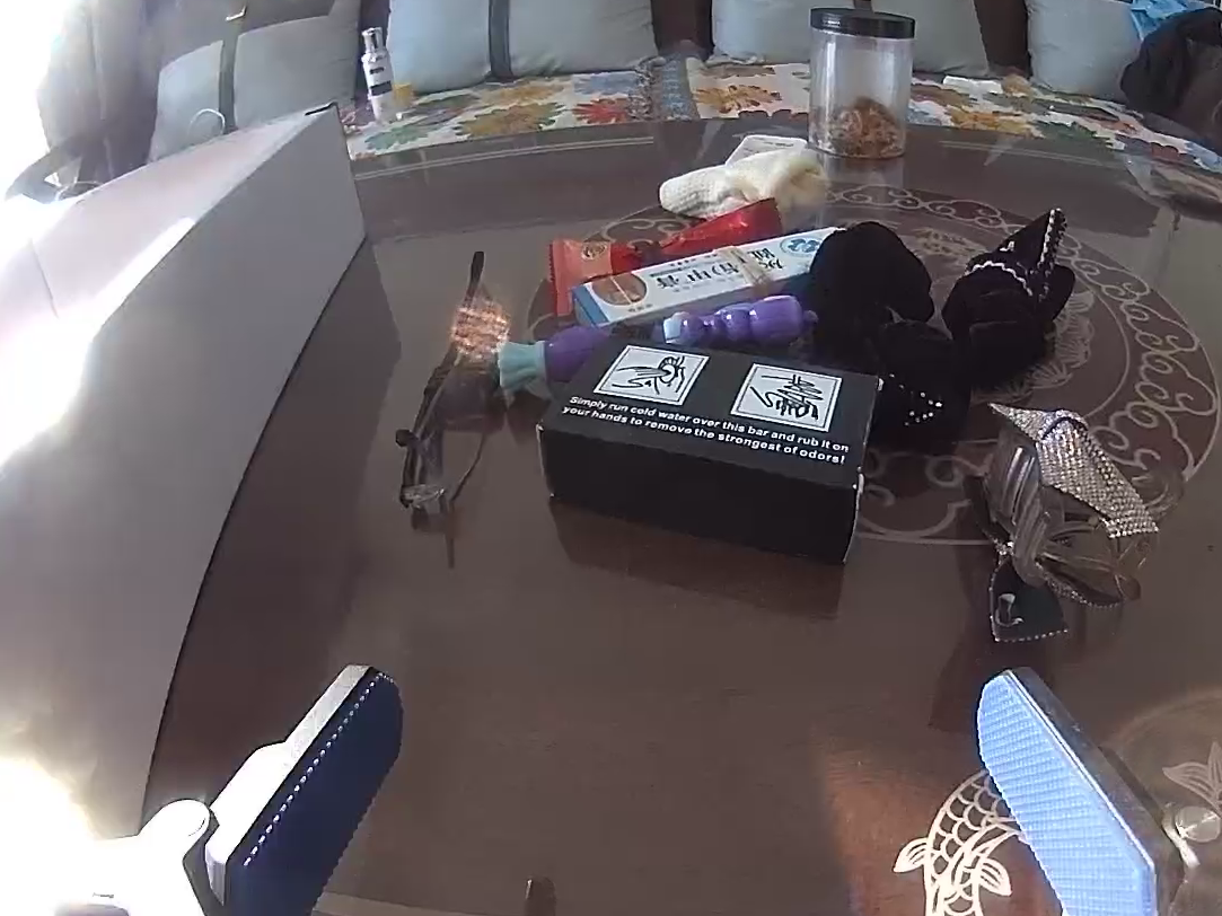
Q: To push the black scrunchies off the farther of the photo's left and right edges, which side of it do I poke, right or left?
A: right
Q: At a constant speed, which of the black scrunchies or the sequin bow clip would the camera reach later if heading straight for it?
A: the black scrunchies
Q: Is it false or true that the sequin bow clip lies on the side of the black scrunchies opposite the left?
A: true
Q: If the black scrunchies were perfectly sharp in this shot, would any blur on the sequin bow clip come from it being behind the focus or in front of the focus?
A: in front of the focus
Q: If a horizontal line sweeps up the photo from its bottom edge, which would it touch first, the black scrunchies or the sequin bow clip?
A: the sequin bow clip
